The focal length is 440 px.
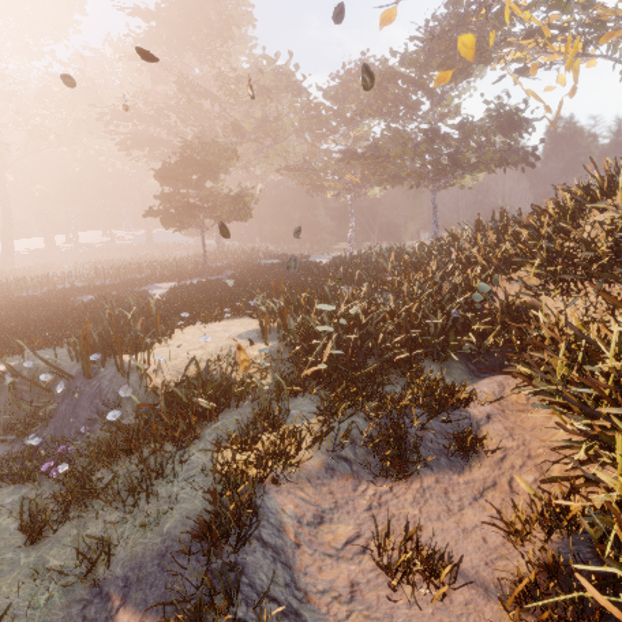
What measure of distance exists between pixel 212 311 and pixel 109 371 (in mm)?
4590

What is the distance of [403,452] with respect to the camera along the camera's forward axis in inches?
282

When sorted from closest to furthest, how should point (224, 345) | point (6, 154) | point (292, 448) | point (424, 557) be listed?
point (424, 557)
point (292, 448)
point (224, 345)
point (6, 154)

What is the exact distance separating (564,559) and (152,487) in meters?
5.34

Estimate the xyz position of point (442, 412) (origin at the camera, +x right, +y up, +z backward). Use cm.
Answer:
(243, -182, -834)

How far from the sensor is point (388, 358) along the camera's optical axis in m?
10.5

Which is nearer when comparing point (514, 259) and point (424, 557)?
point (424, 557)

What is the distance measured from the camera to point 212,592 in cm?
483

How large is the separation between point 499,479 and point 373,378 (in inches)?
146

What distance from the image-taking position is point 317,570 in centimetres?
558

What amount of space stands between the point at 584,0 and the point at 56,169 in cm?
7639

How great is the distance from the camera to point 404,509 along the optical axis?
660 centimetres

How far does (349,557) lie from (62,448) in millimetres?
5413

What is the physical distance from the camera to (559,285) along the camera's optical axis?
1039 centimetres

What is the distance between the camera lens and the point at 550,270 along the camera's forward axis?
1053 cm

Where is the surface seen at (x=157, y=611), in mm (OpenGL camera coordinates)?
(-1601, -3089, -4884)

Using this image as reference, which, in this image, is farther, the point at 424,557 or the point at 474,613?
the point at 424,557

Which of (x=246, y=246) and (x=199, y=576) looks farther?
(x=246, y=246)

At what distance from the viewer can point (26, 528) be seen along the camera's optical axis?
6.62 m

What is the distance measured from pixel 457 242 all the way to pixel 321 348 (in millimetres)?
7983

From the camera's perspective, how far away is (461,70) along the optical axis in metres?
32.5

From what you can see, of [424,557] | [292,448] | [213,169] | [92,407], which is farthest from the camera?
[213,169]

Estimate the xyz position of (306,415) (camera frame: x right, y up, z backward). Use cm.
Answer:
(-9, -191, -848)
